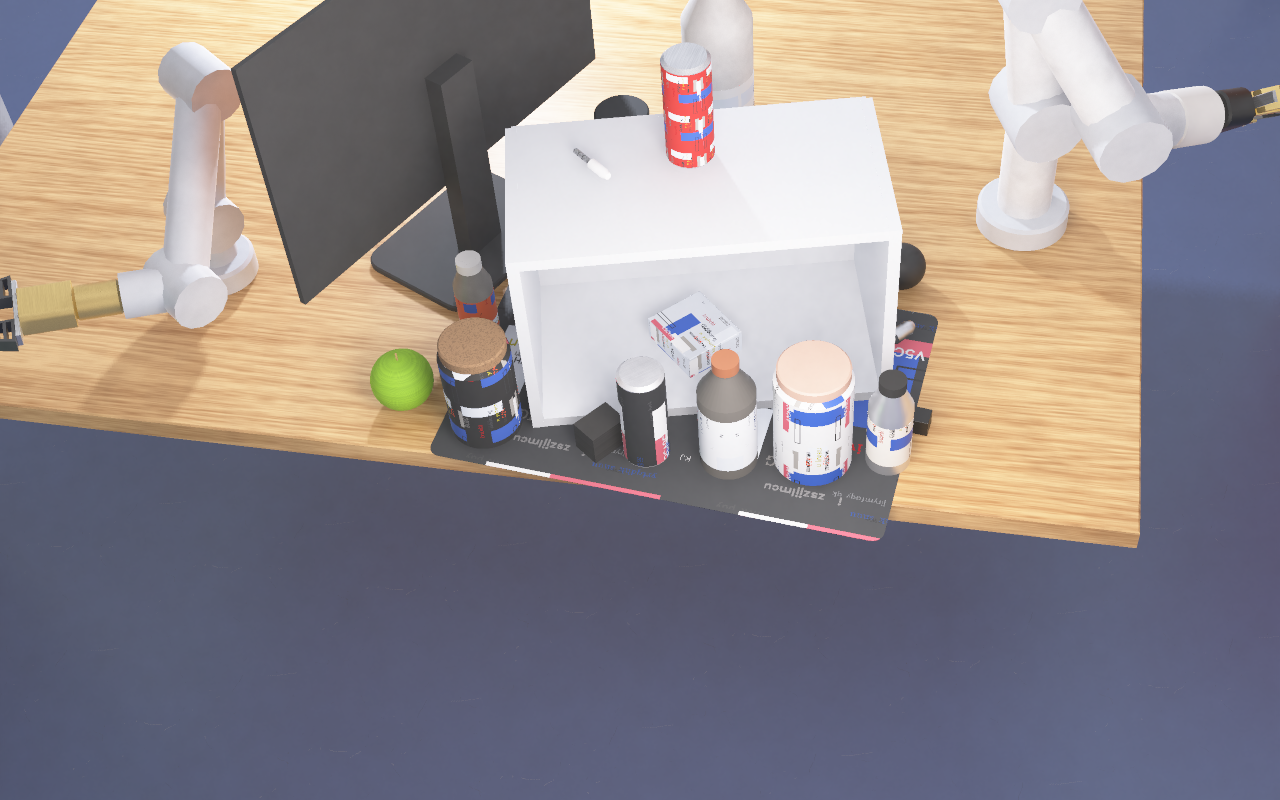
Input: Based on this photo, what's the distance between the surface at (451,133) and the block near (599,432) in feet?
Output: 1.3
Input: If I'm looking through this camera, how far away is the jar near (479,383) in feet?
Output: 6.1
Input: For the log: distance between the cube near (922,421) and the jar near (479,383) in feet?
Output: 1.6
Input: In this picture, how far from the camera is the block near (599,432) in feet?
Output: 6.3
